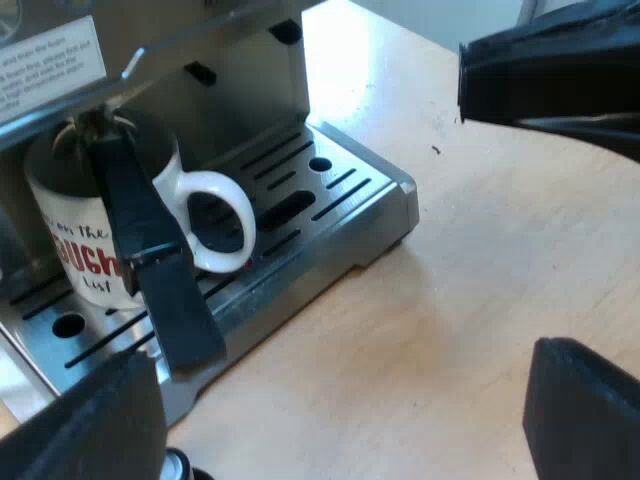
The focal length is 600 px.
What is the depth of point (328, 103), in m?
0.636
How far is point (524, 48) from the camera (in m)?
0.201
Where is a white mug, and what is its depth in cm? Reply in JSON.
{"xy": [65, 190], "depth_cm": 31.3}
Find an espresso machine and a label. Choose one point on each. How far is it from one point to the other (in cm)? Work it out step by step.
Espresso machine: at (94, 65), depth ~ 22.7 cm
Label: at (43, 67), depth ~ 21.2 cm
Difference in the image plane ~ 1.3 cm
Depth difference = 22.7 - 21.2 = 1.5 cm
Distance = sqrt(difference in the image plane**2 + depth difference**2) = sqrt(1.3**2 + 1.5**2) = 2.0 cm
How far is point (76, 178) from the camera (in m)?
0.314
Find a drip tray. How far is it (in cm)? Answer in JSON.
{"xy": [330, 210], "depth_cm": 45.0}
